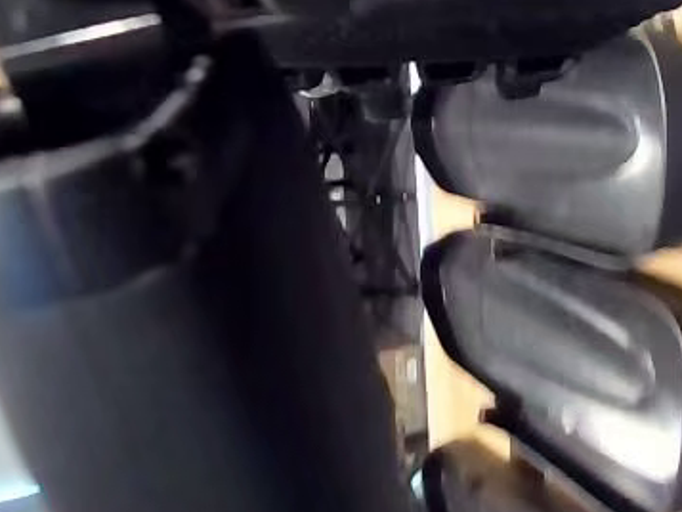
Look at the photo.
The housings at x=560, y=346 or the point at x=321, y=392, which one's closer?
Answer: point at x=321, y=392
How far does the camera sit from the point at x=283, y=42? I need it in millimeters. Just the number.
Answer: 75
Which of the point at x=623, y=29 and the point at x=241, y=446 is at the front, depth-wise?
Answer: point at x=241, y=446
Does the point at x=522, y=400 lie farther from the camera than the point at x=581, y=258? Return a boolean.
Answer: true
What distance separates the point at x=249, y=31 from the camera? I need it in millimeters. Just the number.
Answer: 65
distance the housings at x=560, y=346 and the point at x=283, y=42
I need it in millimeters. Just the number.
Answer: 345
